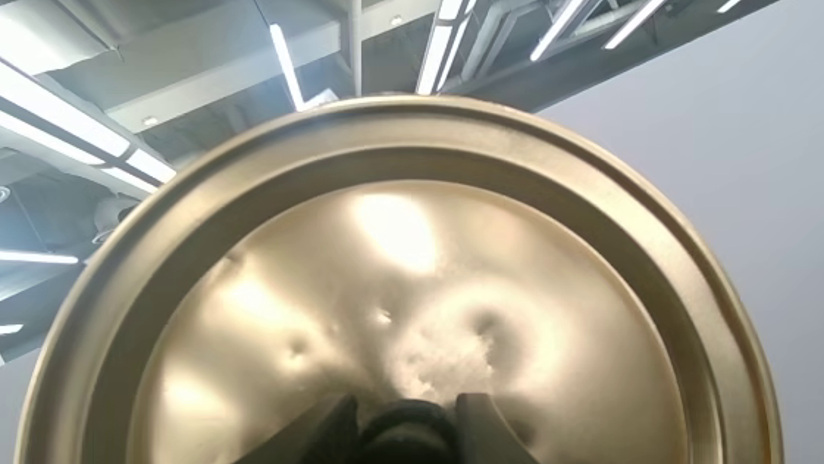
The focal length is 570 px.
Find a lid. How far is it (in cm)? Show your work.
Pixel: (385, 248)
Opposite edges: (65, 304), (769, 378)
Apparent size = sqrt((769 - 65)^2 + (378 - 304)^2) = 708 px
Physical size: about 18.0 cm
Depth = focal length * physical size / apparent size = 570 * 18.0 / 708 = 14.5 cm
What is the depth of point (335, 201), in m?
0.155
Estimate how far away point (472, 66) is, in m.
4.818
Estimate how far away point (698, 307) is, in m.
0.149
